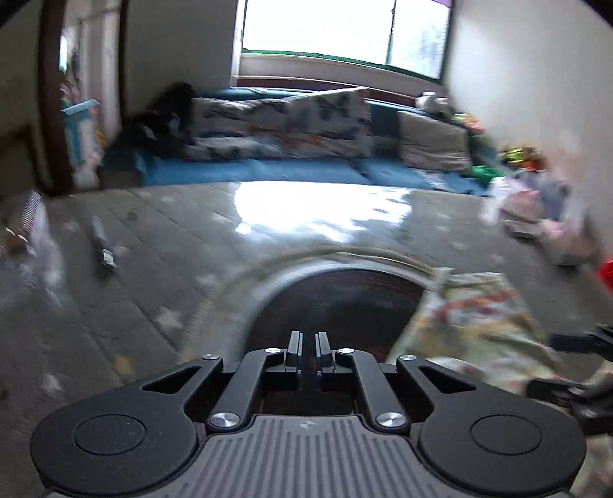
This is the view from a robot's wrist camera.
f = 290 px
the point at [269, 161] depth (from camera) = 154.4 centimetres
the point at [354, 101] depth (from camera) = 160.1 centimetres
the point at [260, 219] depth (from camera) = 38.7 centimetres
the point at [408, 344] depth (from camera) = 23.6 centimetres
